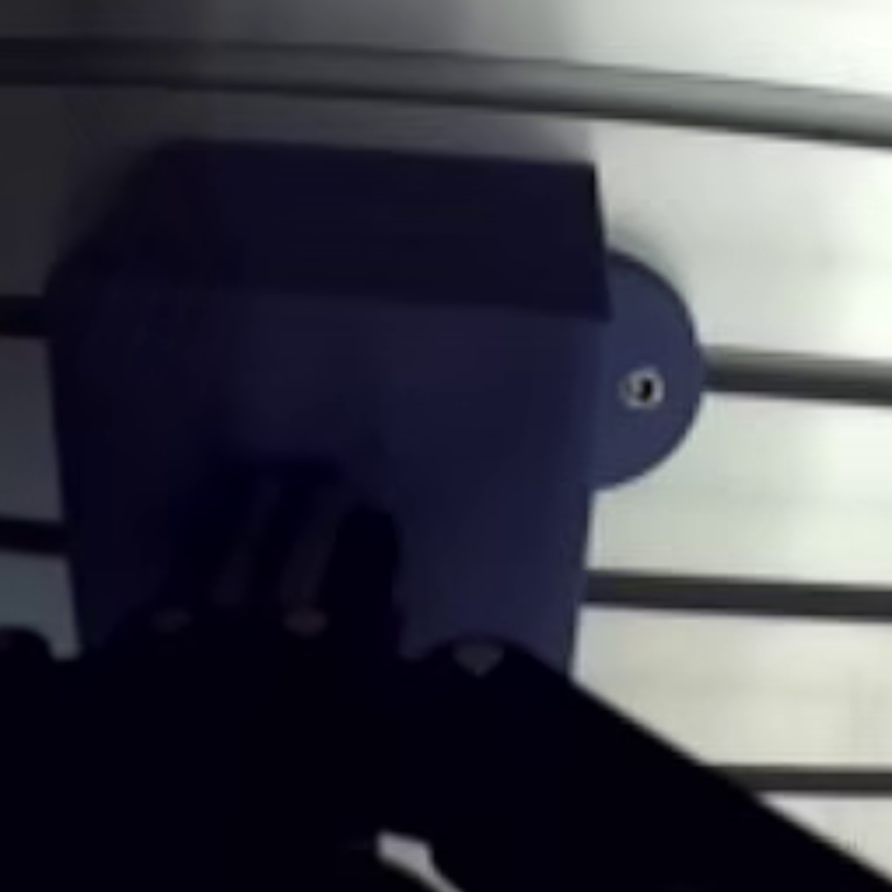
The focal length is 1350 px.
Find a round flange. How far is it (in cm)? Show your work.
Position in the image: (669, 334)
Edges: (647, 473), (658, 274)
Span in pixels = √((658 − 647)² + (473 − 274)²) = 199 px
Real span ≈ 3.6 cm
Distance = focal length × real span ÷ span in pixels = 1350 × 3.6 ÷ 199 = 24.4 cm
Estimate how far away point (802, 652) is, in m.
0.276
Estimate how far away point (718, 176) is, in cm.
23.1
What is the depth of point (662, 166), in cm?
23.1
